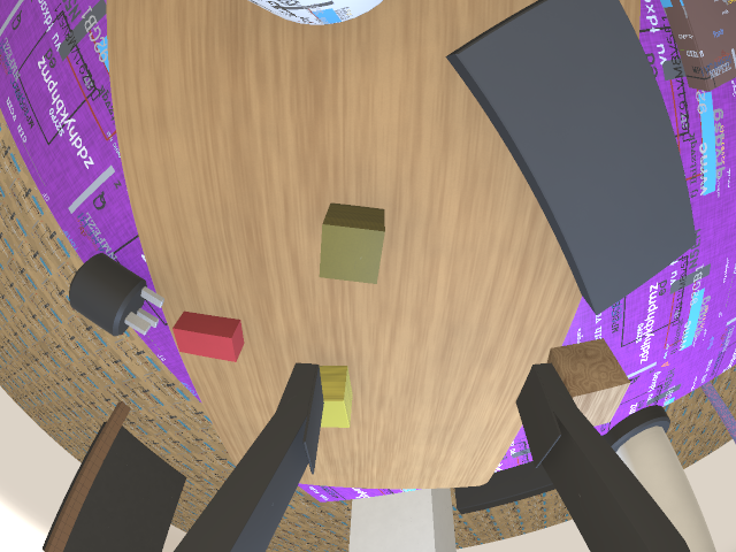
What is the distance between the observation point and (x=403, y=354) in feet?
0.77

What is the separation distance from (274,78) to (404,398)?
231 millimetres

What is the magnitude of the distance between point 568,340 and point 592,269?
0.08m

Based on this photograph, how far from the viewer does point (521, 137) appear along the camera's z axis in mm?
134

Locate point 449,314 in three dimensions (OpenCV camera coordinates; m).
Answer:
(0.050, 0.024, 0.215)

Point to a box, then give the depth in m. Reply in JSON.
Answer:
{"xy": [587, 138], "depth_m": 0.131}

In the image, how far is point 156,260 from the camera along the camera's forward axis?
0.661 ft

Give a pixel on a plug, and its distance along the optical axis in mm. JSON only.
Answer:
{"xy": [112, 296], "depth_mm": 175}

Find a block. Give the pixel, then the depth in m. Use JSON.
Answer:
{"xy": [352, 243], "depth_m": 0.160}

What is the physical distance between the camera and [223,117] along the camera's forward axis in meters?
0.16

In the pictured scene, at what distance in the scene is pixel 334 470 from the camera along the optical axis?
0.33 metres

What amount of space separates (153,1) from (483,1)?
0.17 m

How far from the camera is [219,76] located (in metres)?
0.14

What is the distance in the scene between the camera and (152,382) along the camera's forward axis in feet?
5.61

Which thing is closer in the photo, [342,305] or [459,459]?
[342,305]

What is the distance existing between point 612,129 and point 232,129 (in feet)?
0.61

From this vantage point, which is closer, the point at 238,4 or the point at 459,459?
the point at 238,4

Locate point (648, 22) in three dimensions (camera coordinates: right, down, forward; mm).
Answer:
(151, -137, 112)

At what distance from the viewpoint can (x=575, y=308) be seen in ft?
0.69

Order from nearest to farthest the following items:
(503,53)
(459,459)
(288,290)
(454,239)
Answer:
(503,53)
(454,239)
(288,290)
(459,459)
